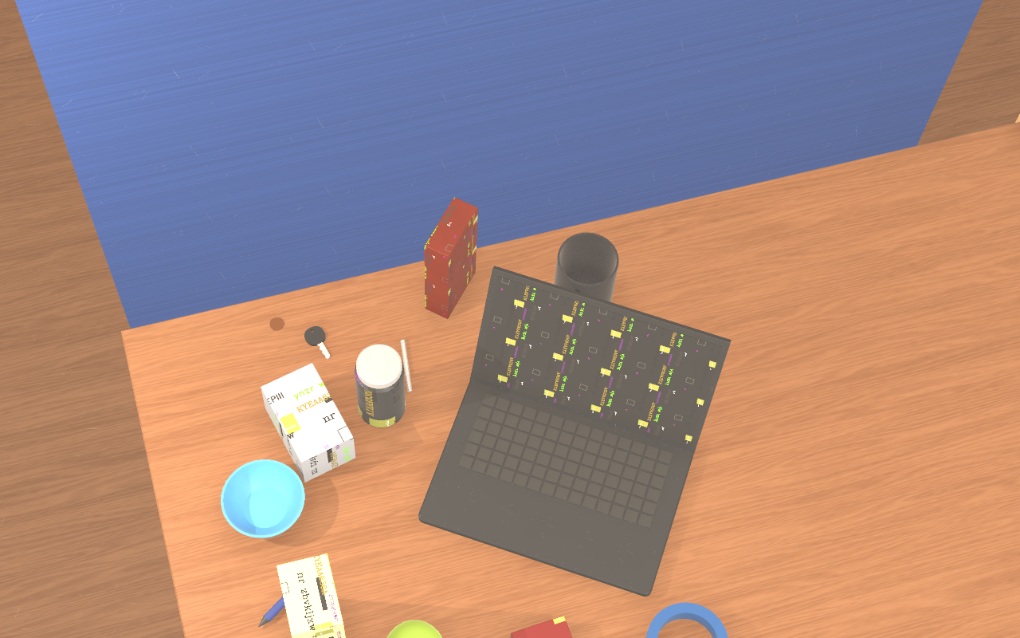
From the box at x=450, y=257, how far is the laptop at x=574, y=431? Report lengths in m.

0.3 m

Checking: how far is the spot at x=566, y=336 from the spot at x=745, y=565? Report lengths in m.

0.4 m

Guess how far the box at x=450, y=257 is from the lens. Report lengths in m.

2.2 m

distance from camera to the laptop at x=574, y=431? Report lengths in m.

2.3 m

